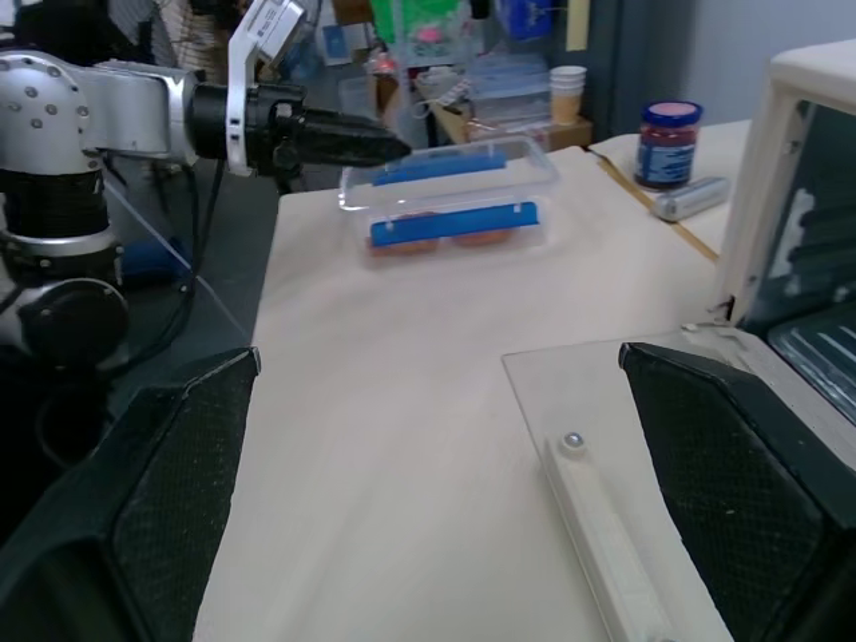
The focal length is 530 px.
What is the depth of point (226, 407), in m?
0.086
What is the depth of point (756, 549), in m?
0.065
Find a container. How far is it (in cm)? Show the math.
Pixel: (670, 123)
Edge pixels: (640, 141), (694, 148)
Apparent span = sqrt((694 - 640)^2 + (148 - 141)^2) = 54 px
Physical span: about 5.4 cm
Distance = focal length * physical span / apparent span = 530 * 5.4 / 54 = 53.0 cm
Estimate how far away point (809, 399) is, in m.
0.276
